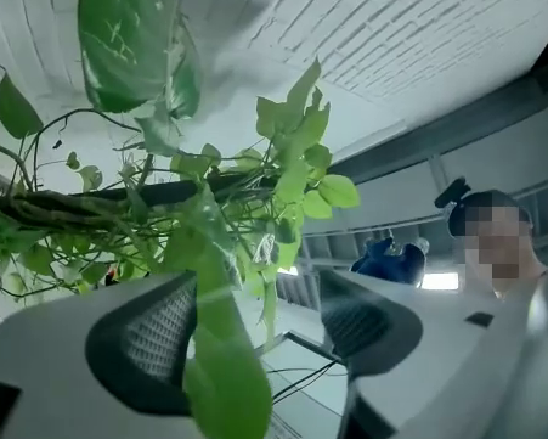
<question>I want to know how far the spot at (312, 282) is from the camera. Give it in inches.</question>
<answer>151.5 in</answer>
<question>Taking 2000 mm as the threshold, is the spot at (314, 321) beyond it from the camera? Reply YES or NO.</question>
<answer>YES</answer>
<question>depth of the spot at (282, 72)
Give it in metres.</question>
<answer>0.470 m</answer>
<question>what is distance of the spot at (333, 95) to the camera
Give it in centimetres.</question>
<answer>68.2 cm</answer>
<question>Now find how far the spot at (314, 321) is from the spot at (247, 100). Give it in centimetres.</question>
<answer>395.8 cm</answer>
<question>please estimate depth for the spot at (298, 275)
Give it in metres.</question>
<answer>4.178 m</answer>
